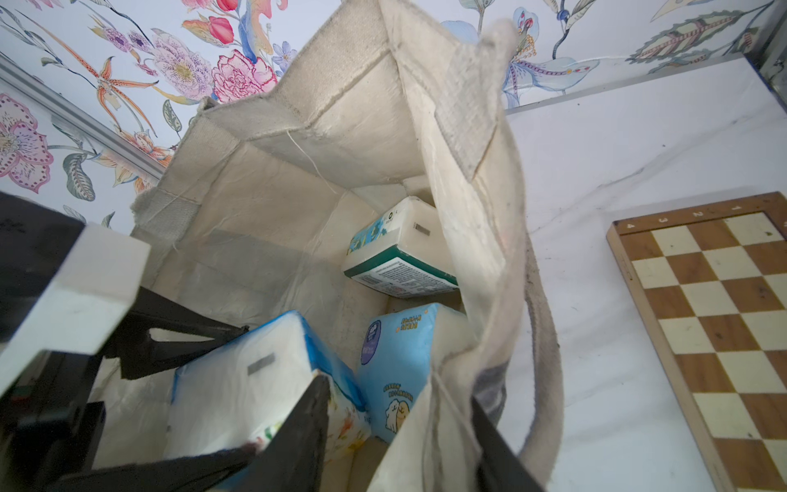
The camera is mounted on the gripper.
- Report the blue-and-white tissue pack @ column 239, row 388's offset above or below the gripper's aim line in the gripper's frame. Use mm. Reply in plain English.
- For the arm to point straight at the blue-and-white tissue pack @ column 239, row 388, its up/down shift in the end effector's frame is 64 millimeters down.
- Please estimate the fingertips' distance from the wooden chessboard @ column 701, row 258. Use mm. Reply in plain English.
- From the end effector fingertips to the wooden chessboard it is 316 millimeters.
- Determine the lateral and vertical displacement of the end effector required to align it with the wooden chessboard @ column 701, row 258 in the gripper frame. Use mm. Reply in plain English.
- The sideways and vertical offset from the gripper's axis to the wooden chessboard @ column 701, row 258 is 277 millimeters to the right and 37 millimeters down.
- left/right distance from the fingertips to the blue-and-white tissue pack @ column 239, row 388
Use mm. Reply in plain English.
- The side offset from the fingertips to the blue-and-white tissue pack @ column 239, row 388 works out to 89 millimeters to the left.
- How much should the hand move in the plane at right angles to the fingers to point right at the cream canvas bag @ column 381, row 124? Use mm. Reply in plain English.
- In the plane at right angles to the fingers, the tool must move to align with the cream canvas bag by 4 millimeters to the left and 67 millimeters up.
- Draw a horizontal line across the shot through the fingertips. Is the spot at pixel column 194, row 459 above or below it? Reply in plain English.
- The spot at pixel column 194, row 459 appears below the fingertips in the shot.
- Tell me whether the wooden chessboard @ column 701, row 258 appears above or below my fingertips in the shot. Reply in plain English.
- In the shot, the wooden chessboard @ column 701, row 258 is above the fingertips.
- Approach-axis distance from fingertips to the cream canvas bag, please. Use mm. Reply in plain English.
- The axial distance from the jaws to the cream canvas bag is 139 millimeters.
